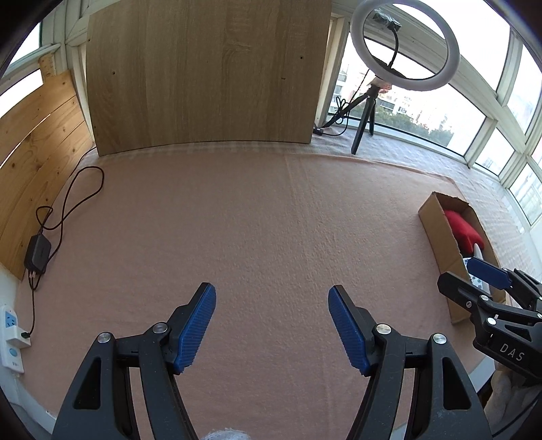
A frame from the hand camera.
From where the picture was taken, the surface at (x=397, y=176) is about 44.6 cm away.
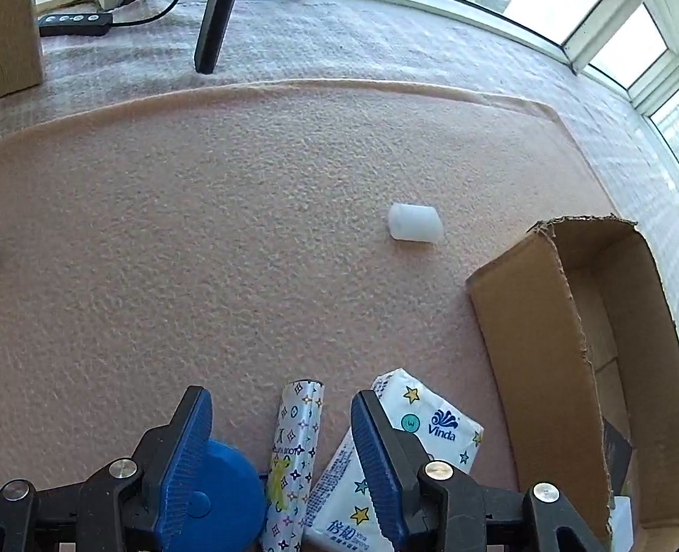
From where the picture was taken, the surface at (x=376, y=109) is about 25.4 cm away.
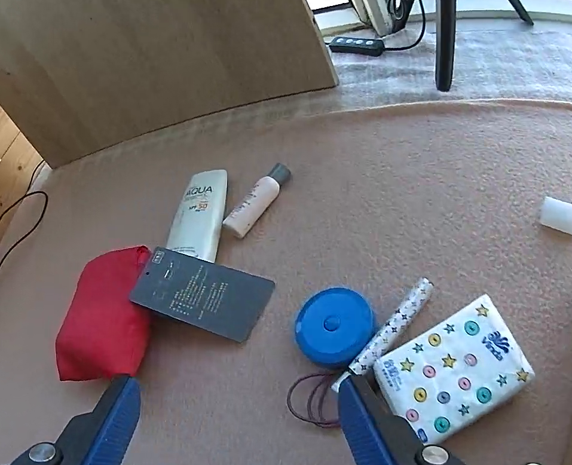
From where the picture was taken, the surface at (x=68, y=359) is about 25.0 cm away.
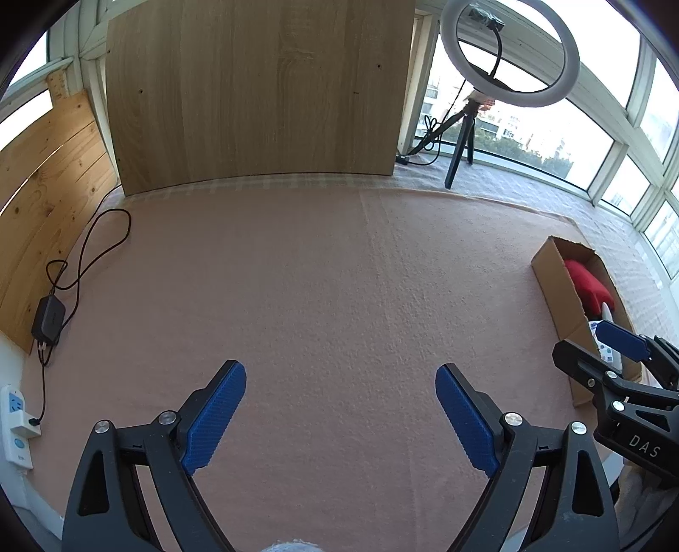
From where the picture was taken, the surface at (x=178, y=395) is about 20.6 cm away.
